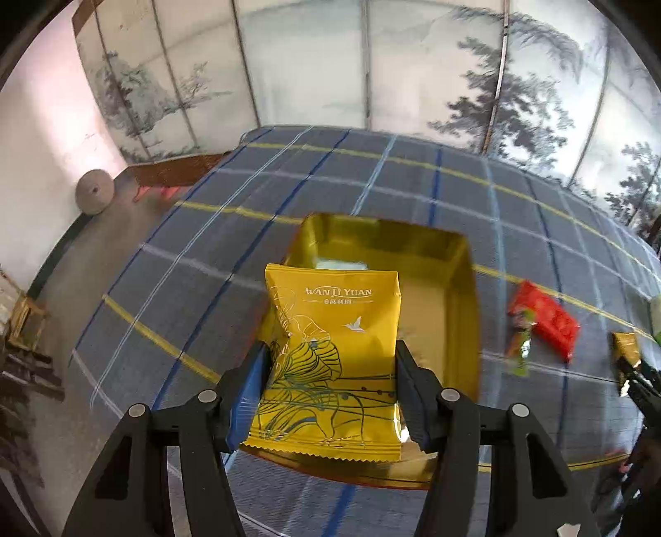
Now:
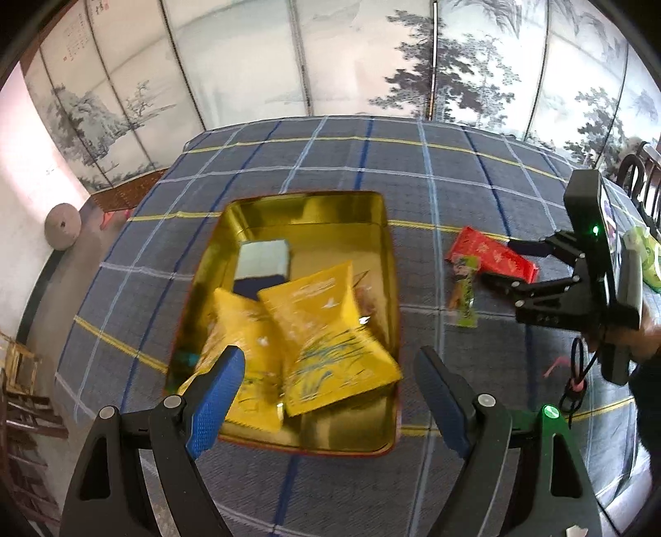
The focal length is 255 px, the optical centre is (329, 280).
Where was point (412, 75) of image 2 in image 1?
[473, 105]
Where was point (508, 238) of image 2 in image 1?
[559, 294]
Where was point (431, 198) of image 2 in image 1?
[496, 244]
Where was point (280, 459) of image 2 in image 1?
[334, 486]
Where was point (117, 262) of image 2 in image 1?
[161, 247]
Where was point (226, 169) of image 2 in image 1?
[291, 172]
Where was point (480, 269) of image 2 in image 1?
[536, 324]
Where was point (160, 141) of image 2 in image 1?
[209, 126]
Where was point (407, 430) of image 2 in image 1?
hidden
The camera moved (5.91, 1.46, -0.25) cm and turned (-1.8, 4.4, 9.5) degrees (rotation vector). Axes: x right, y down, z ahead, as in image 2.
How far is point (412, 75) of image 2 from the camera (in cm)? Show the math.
In image 1: (473, 105)
Lens distortion: too large to triangulate
Depth by eye ~ 65.7 cm
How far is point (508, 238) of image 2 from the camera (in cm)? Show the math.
In image 1: (559, 294)
Lens distortion: too large to triangulate
Depth by eye ~ 25.8 cm
